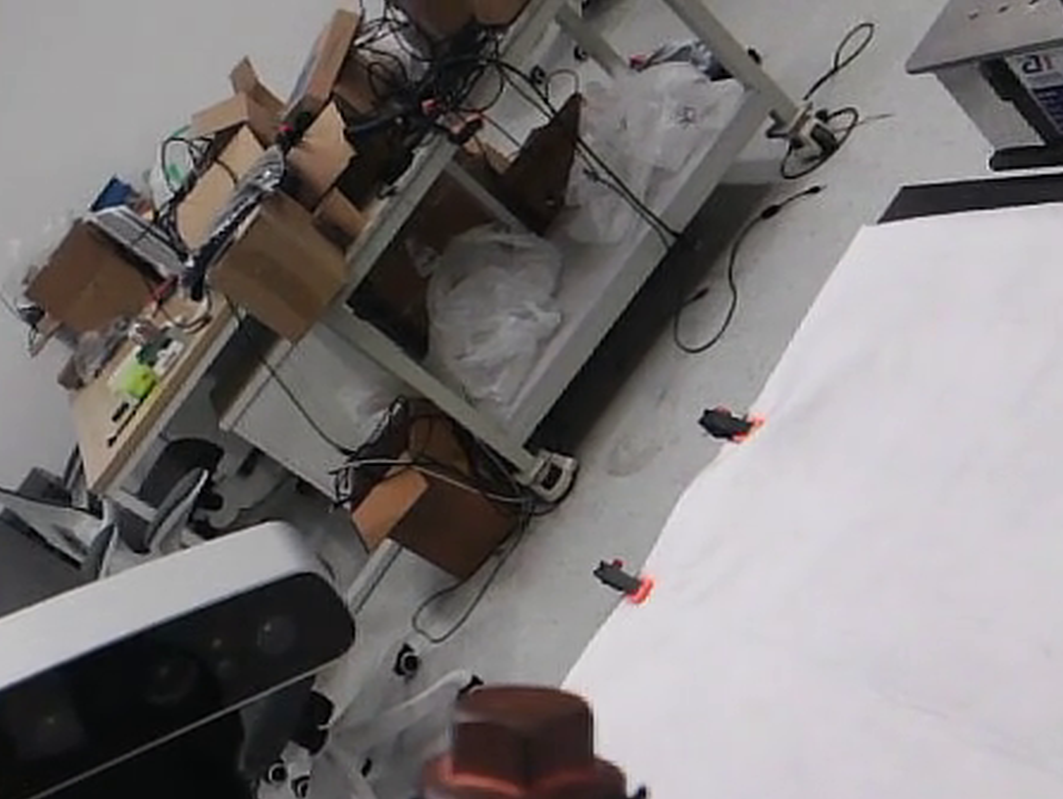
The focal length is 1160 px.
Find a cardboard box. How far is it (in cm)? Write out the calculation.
Position in the image: (277, 270)
Edges: (239, 233), (331, 302)
Size in the image = √((331 - 239)² + (302 - 233)²) = 115 px
True size ≈ 19.0 cm
Distance from the camera = focal length × true size / size in the image = 1160 × 19.0 / 115 = 191.7 cm
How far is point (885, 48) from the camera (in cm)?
234.7
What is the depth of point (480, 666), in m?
2.250
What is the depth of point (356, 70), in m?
2.185
